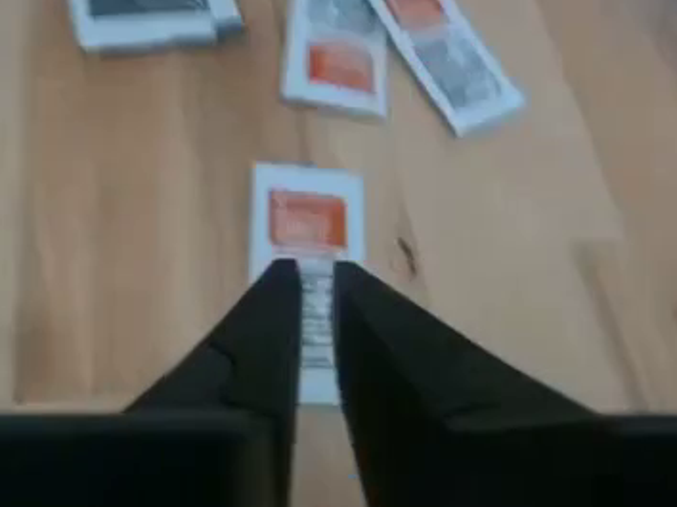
The side of the image the orange-red label @ (x=339, y=60) must move toward to reach the white packet @ (x=454, y=64) is the right.
The vertical direction in the image that takes the gripper toward the orange-red label @ (x=339, y=60) is up.
